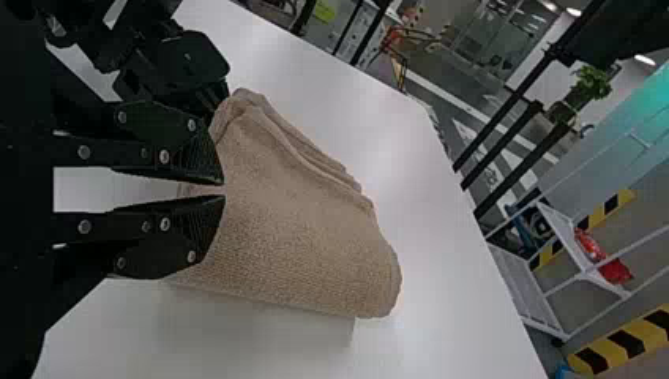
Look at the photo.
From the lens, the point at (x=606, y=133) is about 215.5 centimetres away.
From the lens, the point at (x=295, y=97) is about 56.4 centimetres away.
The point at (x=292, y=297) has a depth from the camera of 24.1 centimetres.
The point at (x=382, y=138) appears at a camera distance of 61.5 centimetres.
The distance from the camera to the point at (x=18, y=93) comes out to 9.5 centimetres.
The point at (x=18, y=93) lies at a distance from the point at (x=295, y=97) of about 48.6 centimetres.
